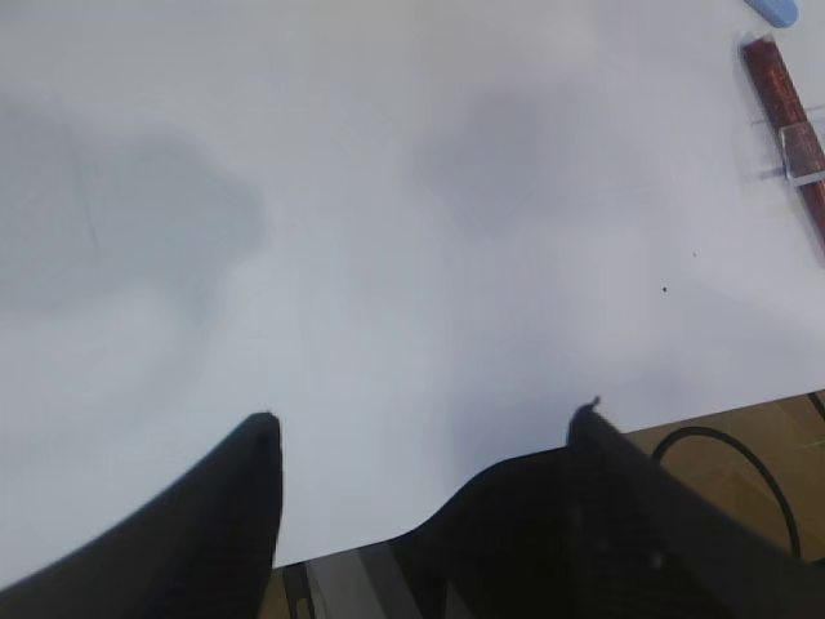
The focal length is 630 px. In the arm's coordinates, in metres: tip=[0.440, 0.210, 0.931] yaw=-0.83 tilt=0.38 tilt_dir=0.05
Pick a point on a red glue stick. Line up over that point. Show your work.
Red glue stick: at (786, 108)
Where the gripper would land: (324, 327)
Error right in the picture ≈ 0.230 m
Error up in the picture ≈ 0.107 m
Picture right, in the arm's axes = (cos(yaw), sin(yaw)) = (cos(-0.83), sin(-0.83)) = (0.675, -0.738)
Picture up, in the arm's axes = (-sin(yaw), cos(yaw)) = (0.738, 0.675)
Move = error right × picture right + error up × picture up = 0.230 × (0.675, -0.738) + 0.107 × (0.738, 0.675) = (0.234, -0.098) m
New position = tip + move = (0.440, 0.210) + (0.234, -0.098) = (0.674, 0.112) m
Distance to move = √(0.234² + (-0.098)²) = 0.254 m
Lined up to begin with (within 0.02 m)? 0.254 ≥ 0.02, so no
